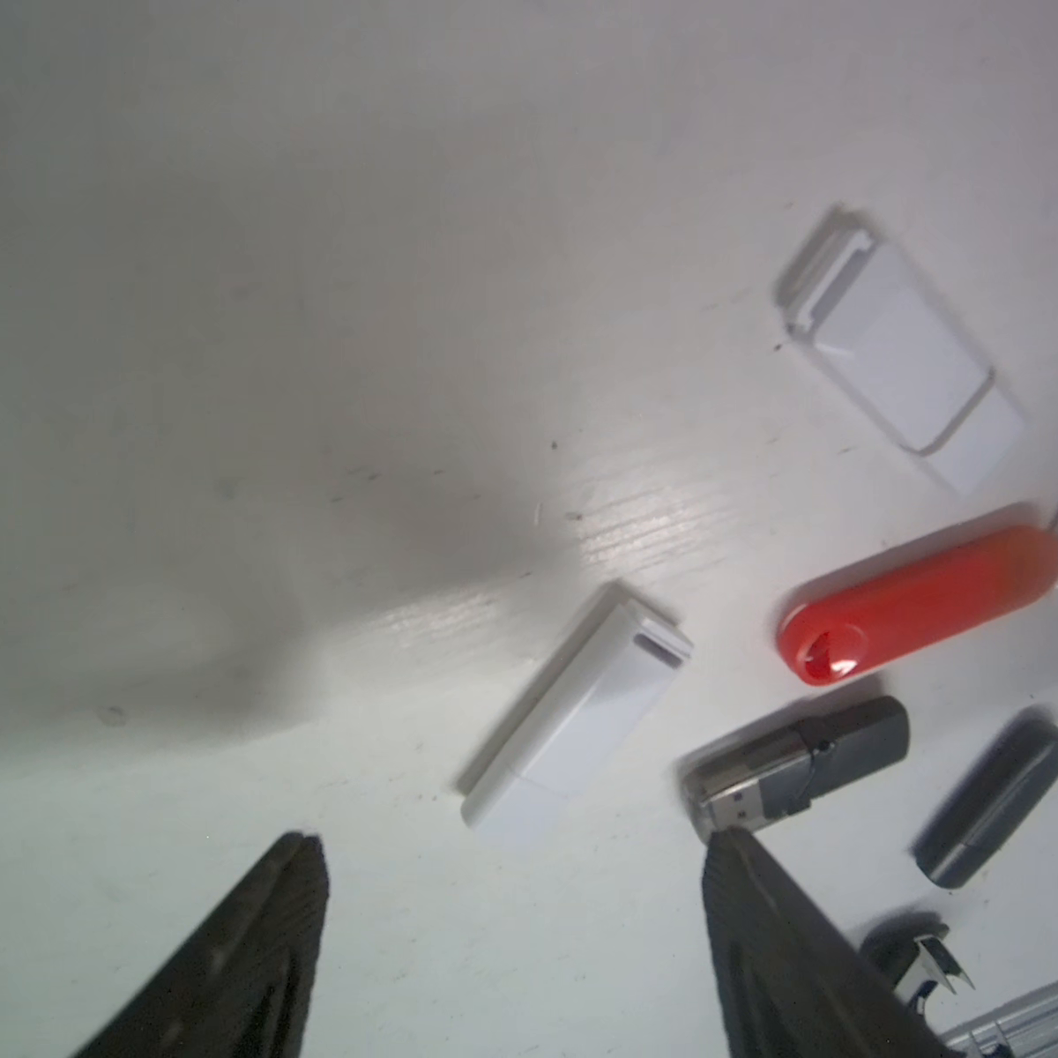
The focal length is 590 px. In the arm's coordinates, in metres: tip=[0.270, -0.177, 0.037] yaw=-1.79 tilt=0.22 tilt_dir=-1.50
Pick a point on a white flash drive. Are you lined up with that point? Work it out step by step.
White flash drive: at (603, 692)
Where the gripper would land: (493, 723)
Error right in the image ~ 0.020 m
Error up in the image ~ 0.010 m
Image right, in the arm's axes = (cos(yaw), sin(yaw)) = (cos(-1.79), sin(-1.79)) = (-0.217, -0.976)
Image up, in the arm's axes = (-sin(yaw), cos(yaw)) = (0.976, -0.217)
Move = error right * image right + error up * image up = 0.020 * (-0.217, -0.976) + 0.010 * (0.976, -0.217) = (0.005, -0.022) m
New position = tip + move = (0.270, -0.177) + (0.005, -0.022) = (0.275, -0.199) m
Length of the move = sqrt(0.005**2 + (-0.022)**2) = 0.023 m
Lined up (within 0.02 m)? 0.023 >= 0.02, so no
